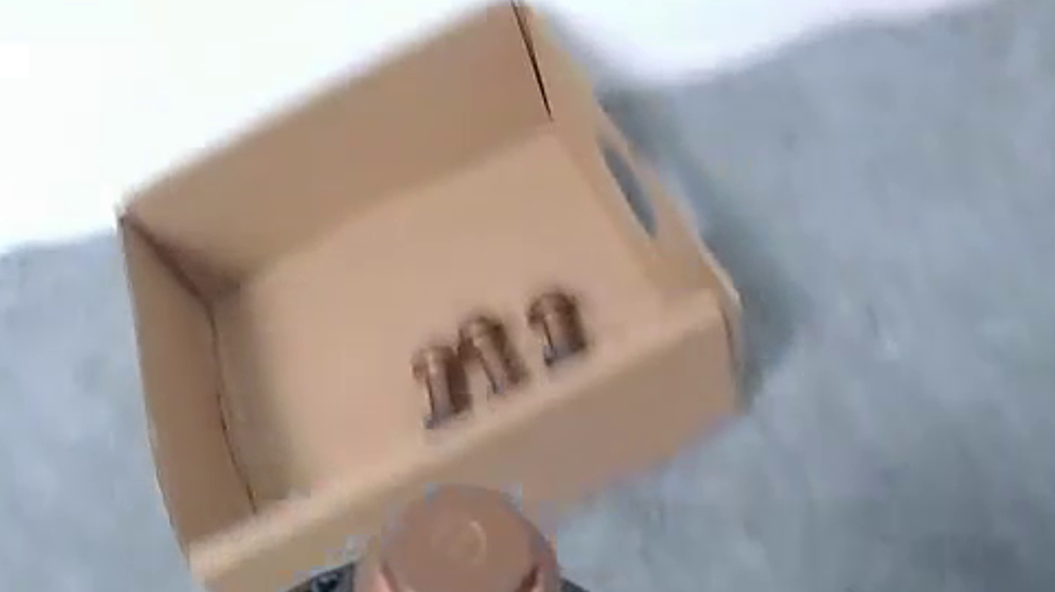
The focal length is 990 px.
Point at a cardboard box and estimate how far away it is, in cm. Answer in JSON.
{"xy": [459, 181], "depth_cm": 45.6}
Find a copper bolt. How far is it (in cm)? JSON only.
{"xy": [483, 335], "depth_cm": 38.8}
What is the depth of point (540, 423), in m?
0.305
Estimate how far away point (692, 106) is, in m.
0.441
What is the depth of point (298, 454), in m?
0.405
